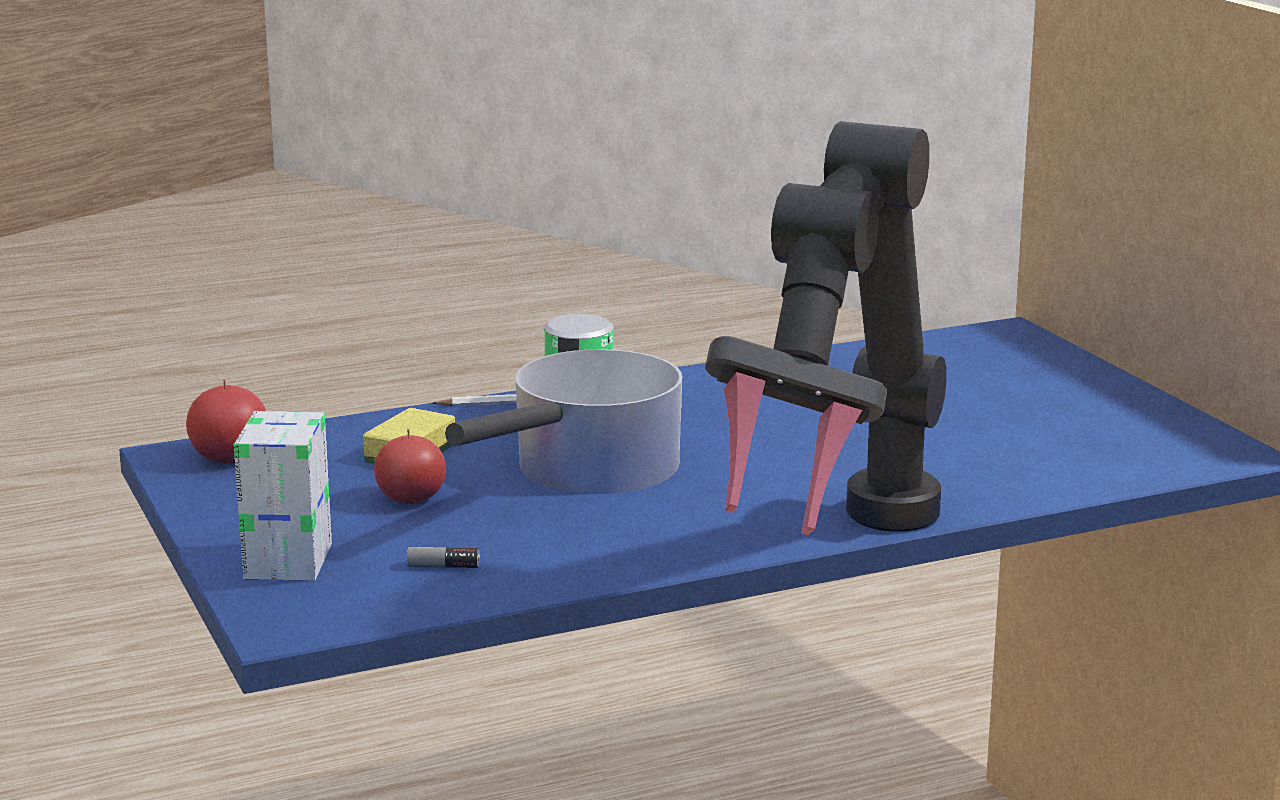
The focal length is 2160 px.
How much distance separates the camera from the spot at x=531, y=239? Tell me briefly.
Somewhere near 17.7 ft.
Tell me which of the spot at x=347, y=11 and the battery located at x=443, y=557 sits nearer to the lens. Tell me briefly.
The battery located at x=443, y=557.
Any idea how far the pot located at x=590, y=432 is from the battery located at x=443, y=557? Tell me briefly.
Best guess: 0.7 ft.
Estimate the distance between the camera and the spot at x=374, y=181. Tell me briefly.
Roughly 19.0 ft from the viewpoint.
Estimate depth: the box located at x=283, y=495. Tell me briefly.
6.4 ft or so.
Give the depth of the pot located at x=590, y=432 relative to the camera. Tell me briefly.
The camera is 7.0 ft from the pot located at x=590, y=432.
